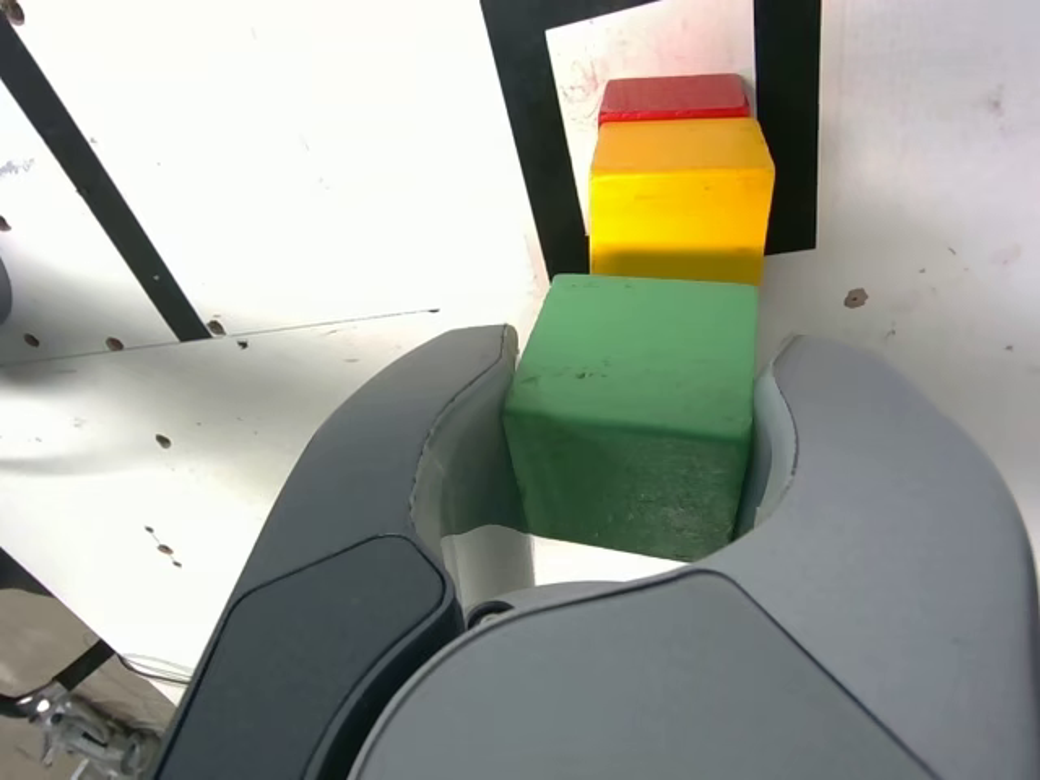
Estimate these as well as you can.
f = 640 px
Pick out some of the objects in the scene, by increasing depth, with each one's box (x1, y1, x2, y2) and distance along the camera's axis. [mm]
- yellow block: [590, 119, 775, 284]; 143 mm
- red block: [598, 75, 751, 125]; 173 mm

